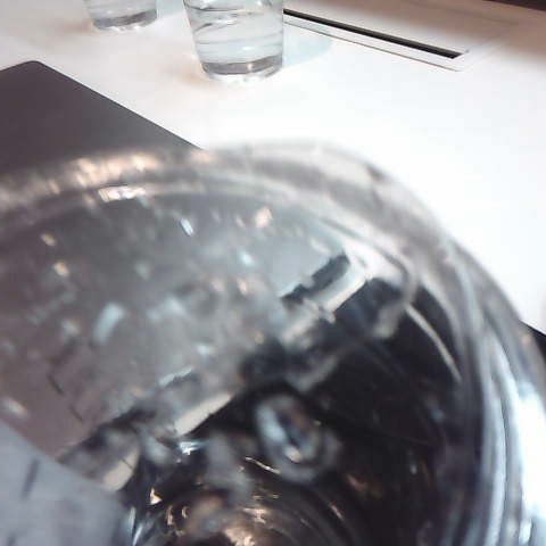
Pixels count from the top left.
Q1. How far forward until the jaws are level with the cup at pixel x=238, y=33, in mm? Number only.
A1. 334

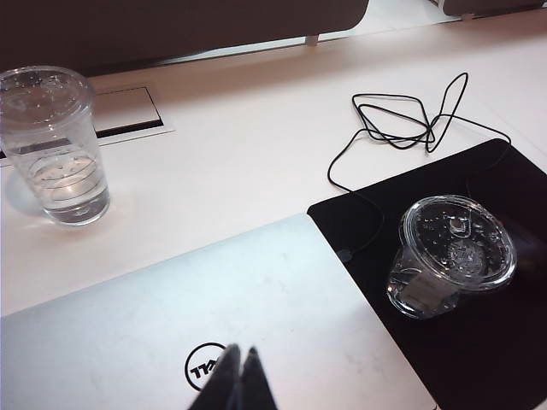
Q2. How far forward until the jaws are level with the laptop at pixel x=135, y=341, in mm? Number only.
A2. 173

